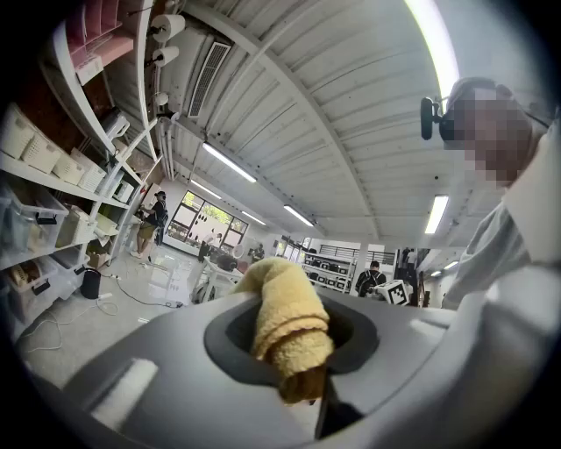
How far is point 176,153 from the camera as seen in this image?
309.9 centimetres

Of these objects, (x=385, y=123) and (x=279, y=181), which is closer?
(x=385, y=123)

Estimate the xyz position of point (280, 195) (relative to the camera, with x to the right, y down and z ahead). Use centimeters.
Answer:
(-12.2, -71.9, 342.7)

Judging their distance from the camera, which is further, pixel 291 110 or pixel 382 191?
pixel 382 191

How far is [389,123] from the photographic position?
1.036m

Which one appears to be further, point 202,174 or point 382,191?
point 202,174

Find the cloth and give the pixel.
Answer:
(285, 320)

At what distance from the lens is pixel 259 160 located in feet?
8.385

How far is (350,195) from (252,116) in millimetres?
2331

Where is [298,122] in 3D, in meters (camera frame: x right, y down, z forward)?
(0.184, -1.344, 1.517)

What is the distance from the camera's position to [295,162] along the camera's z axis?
228.3 cm

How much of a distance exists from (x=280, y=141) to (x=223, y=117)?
1035 millimetres

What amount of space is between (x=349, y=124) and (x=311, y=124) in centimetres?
48.6

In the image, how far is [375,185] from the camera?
2028 millimetres

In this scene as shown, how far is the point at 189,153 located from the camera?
2951 mm

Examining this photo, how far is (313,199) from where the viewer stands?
128.56 inches

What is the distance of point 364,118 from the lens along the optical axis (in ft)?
3.755

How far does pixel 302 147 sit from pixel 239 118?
3.616ft
